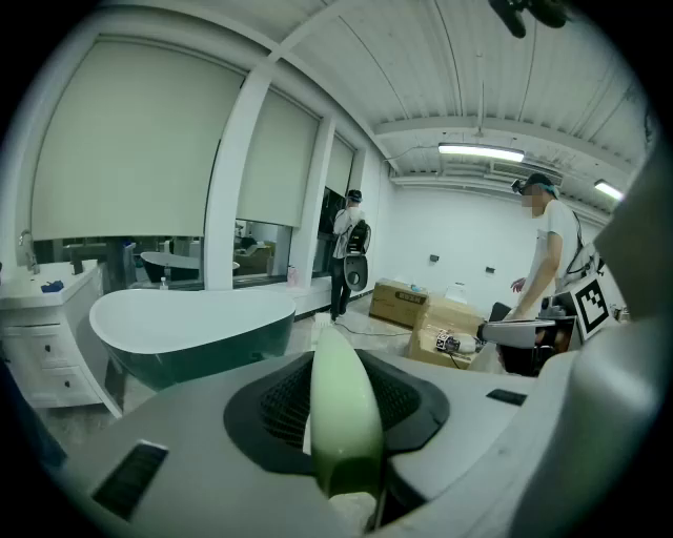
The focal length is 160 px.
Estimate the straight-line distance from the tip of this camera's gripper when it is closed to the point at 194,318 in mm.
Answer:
1299

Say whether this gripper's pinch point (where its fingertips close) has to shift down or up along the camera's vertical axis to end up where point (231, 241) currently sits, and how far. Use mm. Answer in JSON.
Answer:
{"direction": "up", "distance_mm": 283}

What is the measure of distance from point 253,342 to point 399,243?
3286 mm

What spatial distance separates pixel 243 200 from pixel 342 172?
1.516m

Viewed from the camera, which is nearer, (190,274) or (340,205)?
(190,274)

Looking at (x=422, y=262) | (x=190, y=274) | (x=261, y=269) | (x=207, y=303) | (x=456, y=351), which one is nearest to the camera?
(x=456, y=351)

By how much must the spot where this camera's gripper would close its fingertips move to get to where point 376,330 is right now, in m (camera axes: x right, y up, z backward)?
(0.512, -0.737, -1.847)

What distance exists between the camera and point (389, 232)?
11.258 ft

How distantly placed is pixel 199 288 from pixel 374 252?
2.793m

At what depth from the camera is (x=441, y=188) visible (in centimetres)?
271.0

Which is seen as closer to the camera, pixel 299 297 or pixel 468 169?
pixel 299 297

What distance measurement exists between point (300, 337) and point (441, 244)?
308.8 centimetres

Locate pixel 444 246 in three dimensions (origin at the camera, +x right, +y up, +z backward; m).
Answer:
(2.173, 0.475, -2.847)

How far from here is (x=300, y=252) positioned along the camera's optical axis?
1851mm

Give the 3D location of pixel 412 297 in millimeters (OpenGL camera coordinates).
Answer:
(1024, -381, -2012)

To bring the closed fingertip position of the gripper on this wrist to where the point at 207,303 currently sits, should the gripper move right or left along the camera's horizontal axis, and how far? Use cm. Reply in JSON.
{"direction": "left", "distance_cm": 96.4}

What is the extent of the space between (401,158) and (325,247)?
7.712ft

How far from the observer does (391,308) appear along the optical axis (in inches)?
84.82

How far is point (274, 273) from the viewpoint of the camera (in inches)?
77.32

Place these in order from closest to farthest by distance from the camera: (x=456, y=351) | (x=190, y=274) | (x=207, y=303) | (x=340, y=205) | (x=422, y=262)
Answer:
(x=456, y=351)
(x=207, y=303)
(x=190, y=274)
(x=340, y=205)
(x=422, y=262)

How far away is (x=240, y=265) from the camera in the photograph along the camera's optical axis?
1585 mm

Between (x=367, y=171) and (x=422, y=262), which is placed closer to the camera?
(x=367, y=171)

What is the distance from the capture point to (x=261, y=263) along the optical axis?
5.850ft

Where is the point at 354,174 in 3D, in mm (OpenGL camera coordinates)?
(282, 1491, -2268)

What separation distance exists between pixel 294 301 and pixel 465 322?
5.653 ft

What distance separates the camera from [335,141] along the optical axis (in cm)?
187.7

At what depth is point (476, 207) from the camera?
2424 mm
